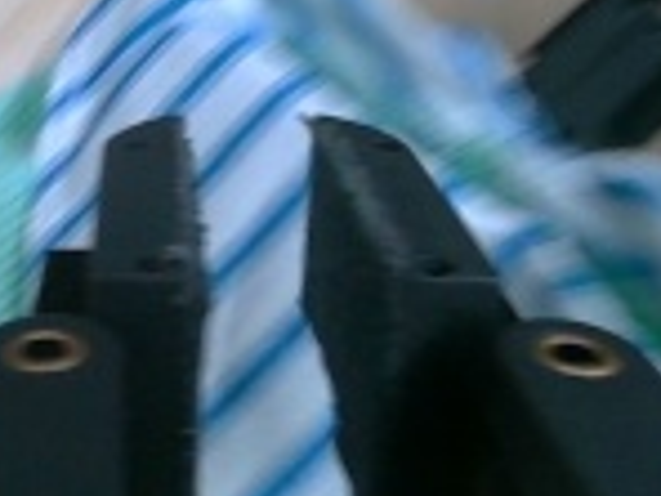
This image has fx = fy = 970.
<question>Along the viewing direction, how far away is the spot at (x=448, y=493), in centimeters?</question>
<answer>around 7.9 centimeters</answer>
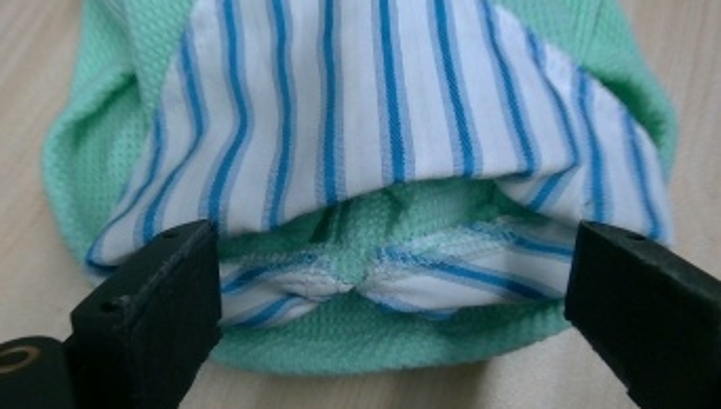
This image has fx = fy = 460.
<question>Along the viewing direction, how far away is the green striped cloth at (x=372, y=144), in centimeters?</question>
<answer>around 10.0 centimeters</answer>
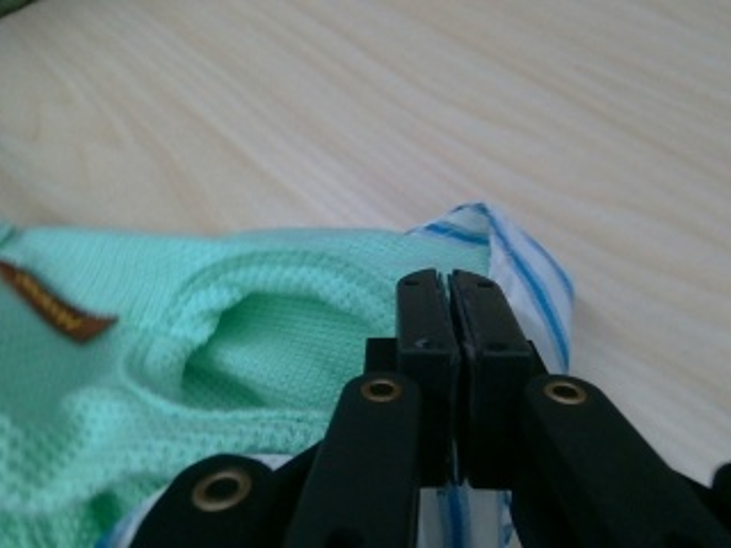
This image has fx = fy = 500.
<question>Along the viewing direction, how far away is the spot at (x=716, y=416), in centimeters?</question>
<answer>around 14.0 centimeters</answer>
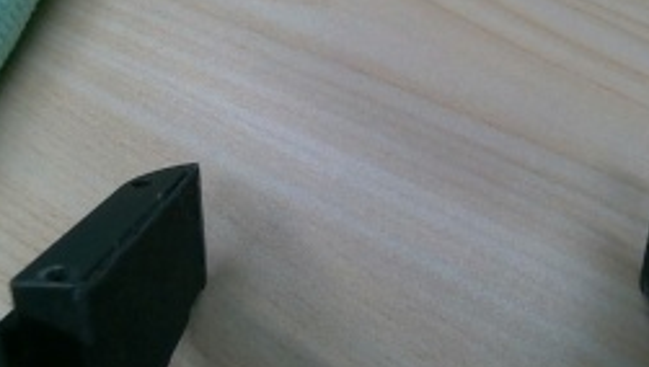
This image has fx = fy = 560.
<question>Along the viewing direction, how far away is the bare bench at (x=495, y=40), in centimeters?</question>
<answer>around 12.6 centimeters</answer>
